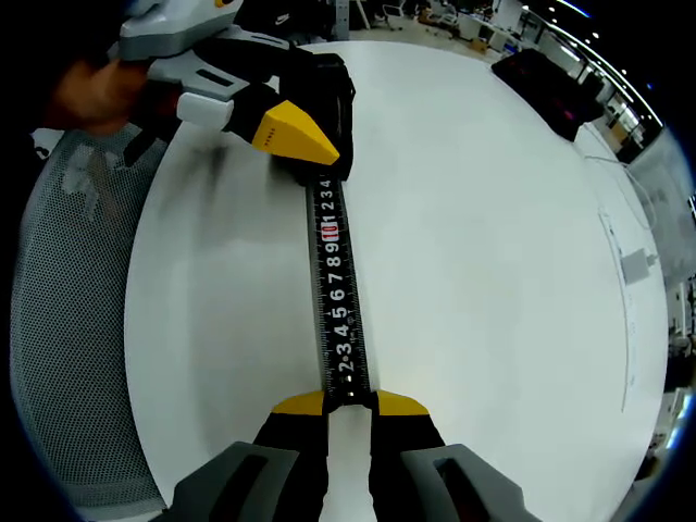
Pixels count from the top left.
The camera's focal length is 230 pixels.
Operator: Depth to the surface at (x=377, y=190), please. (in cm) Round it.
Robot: From where the picture was taken, the surface at (x=377, y=190) is about 16 centimetres away.
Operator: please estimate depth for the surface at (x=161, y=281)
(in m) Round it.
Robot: The surface at (x=161, y=281) is at a depth of 0.14 metres.
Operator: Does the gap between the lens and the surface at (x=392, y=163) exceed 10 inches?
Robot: No
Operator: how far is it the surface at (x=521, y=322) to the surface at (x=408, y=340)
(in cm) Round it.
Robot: distance from the surface at (x=521, y=322) to the surface at (x=408, y=340) is roughly 9 centimetres
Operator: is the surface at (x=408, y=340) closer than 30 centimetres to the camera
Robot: Yes
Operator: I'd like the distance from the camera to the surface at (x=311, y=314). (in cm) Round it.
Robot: From the lens, the surface at (x=311, y=314) is about 14 centimetres away.
